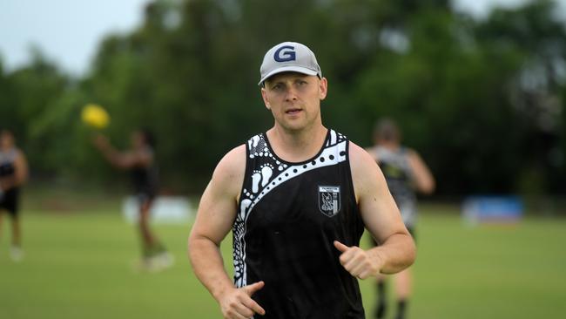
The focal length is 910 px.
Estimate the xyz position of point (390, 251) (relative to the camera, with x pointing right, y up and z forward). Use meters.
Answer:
(0.53, -0.45, 4.48)

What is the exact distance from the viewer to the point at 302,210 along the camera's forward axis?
4594mm

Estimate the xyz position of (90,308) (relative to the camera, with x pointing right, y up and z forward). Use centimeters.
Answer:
(-259, -201, 1227)

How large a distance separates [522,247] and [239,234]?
22305mm

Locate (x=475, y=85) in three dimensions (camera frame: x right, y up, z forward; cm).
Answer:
(1368, 524, 6494)

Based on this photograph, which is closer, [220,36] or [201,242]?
[201,242]

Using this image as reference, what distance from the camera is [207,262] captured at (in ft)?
15.4

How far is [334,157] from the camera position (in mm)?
4688

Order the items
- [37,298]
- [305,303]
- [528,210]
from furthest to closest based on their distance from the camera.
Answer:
[528,210] > [37,298] > [305,303]

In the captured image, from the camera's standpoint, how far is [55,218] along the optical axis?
41531 millimetres

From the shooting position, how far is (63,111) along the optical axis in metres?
65.0

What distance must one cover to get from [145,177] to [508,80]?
5159 cm

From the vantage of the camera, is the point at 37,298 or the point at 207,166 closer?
the point at 37,298

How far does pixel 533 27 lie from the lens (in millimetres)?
79250

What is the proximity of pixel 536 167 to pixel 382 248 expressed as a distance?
62.6 m

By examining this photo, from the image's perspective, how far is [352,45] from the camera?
7869 cm

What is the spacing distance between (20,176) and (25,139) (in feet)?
158

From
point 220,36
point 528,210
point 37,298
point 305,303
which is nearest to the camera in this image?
point 305,303

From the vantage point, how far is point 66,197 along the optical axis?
56.1m

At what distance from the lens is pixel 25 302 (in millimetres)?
12633

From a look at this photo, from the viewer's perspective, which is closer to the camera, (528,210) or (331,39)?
(528,210)

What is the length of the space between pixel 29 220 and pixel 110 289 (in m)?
24.8

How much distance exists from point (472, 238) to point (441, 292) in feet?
51.0
